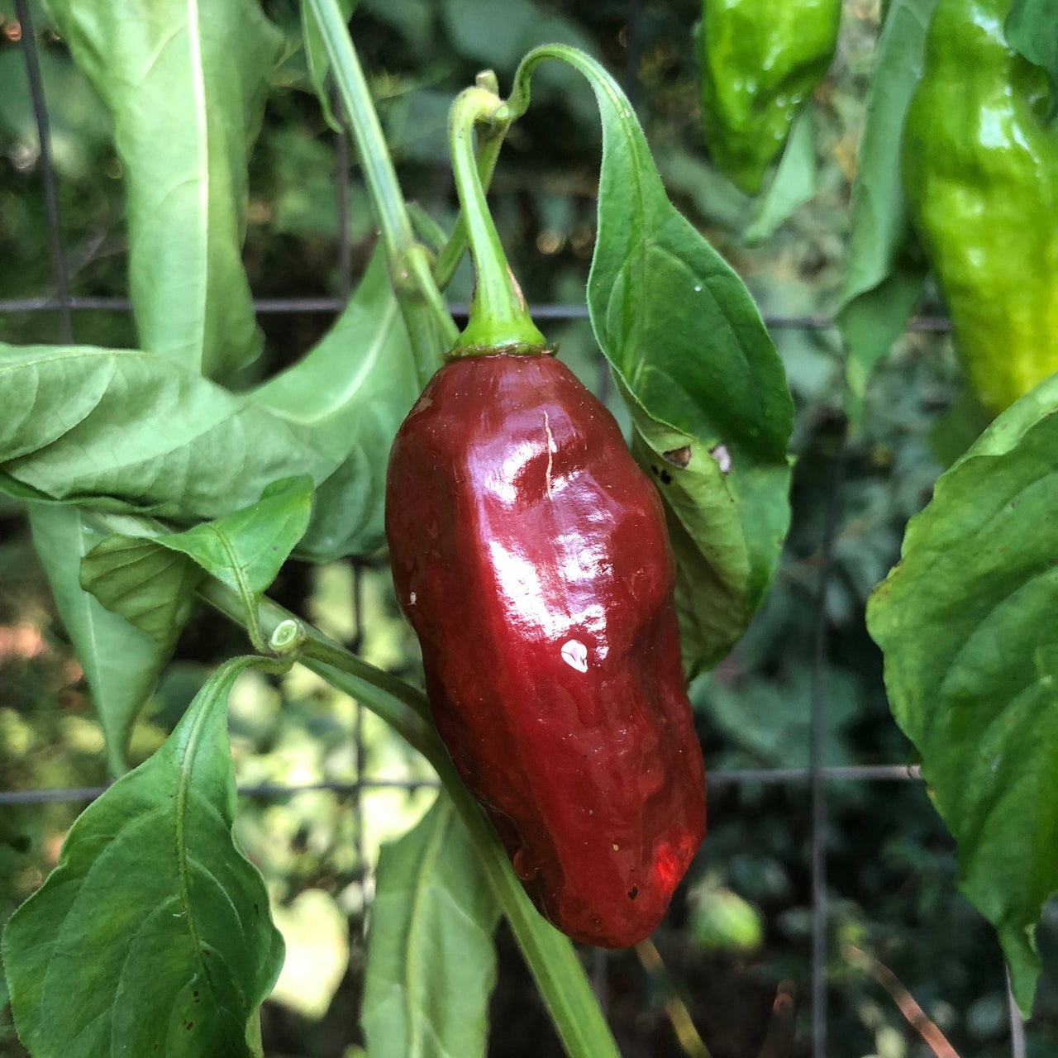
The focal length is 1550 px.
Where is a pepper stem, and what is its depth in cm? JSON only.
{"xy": [483, 236], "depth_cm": 21.4}
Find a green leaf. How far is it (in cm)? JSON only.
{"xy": [688, 380], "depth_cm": 23.8}
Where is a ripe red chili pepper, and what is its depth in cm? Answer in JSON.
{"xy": [551, 637], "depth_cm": 20.8}
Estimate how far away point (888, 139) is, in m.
0.259
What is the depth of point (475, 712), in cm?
21.3
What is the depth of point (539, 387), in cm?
20.9
